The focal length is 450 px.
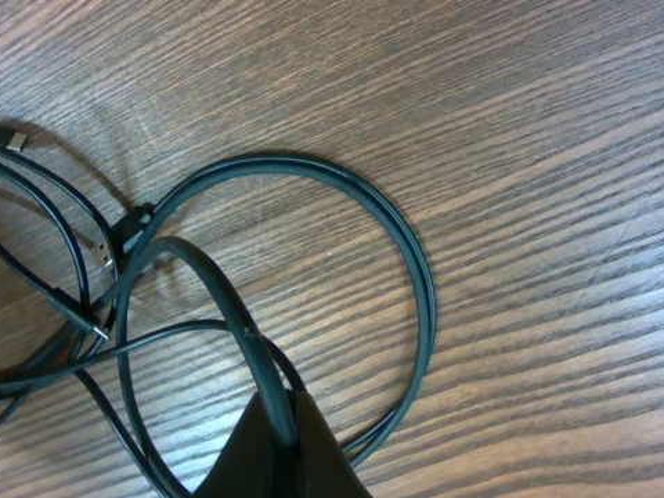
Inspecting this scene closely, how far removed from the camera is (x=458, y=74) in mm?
154

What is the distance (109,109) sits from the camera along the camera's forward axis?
0.536 feet

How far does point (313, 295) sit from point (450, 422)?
7.8 cm

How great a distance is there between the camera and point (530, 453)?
0.627 ft

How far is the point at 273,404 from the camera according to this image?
0.074 meters

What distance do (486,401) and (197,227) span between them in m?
0.135

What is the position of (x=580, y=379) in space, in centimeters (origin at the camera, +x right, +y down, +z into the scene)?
(9.4, 5.0, 18.1)

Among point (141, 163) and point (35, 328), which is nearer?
point (141, 163)

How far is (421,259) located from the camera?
17.0 cm

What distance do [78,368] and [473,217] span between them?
0.177m

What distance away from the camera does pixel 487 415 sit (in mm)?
188

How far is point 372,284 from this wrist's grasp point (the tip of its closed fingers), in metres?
0.088

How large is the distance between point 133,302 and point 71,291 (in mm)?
29

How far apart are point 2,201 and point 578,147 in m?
0.223

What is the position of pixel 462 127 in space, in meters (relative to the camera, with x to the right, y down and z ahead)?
(0.044, -0.042, 0.159)

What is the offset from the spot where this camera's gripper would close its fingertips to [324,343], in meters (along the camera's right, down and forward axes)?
(0.007, 0.004, 0.089)

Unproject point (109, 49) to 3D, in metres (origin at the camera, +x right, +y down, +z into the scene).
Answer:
(-0.082, -0.074, 0.158)

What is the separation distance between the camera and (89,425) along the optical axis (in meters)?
0.203

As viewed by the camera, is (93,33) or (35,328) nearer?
(93,33)

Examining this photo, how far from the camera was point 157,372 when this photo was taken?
19.3 cm

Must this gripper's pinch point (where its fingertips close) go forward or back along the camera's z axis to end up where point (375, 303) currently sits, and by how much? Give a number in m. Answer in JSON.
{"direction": "forward", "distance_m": 0.083}

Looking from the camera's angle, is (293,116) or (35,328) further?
(35,328)

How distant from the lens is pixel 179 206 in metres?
0.172

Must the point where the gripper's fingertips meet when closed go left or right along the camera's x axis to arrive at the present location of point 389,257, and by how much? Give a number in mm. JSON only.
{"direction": "right", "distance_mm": 31}
